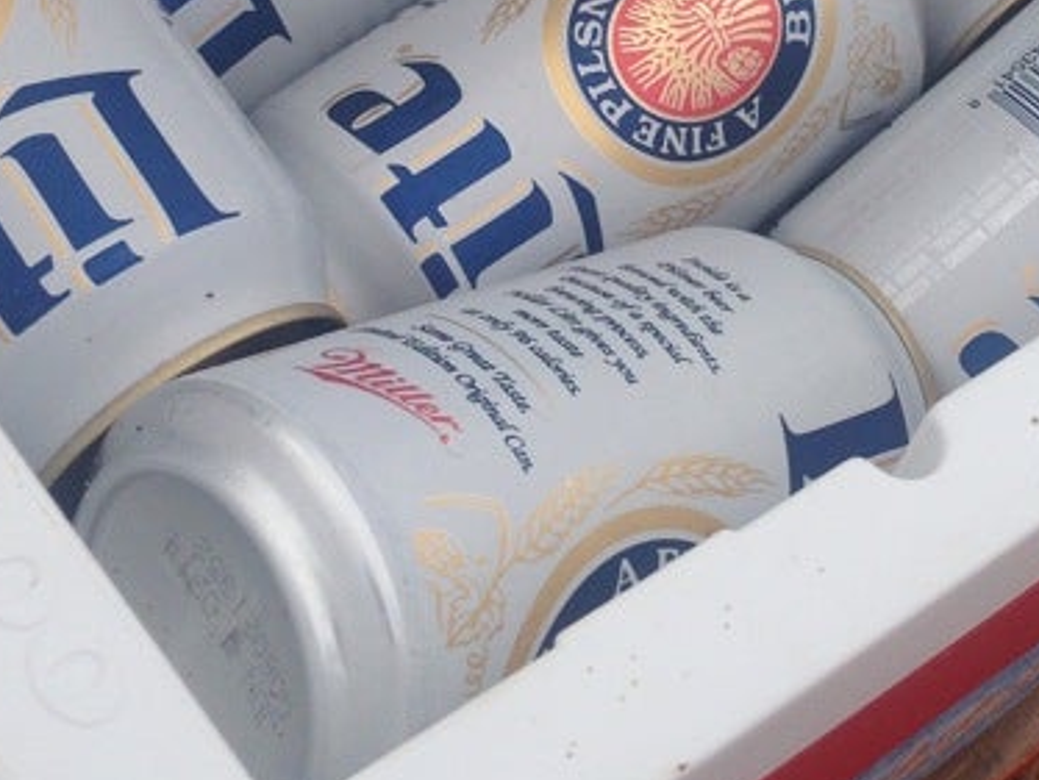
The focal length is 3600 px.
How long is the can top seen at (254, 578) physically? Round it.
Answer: About 6 centimeters
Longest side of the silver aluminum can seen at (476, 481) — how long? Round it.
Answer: About 11 centimeters
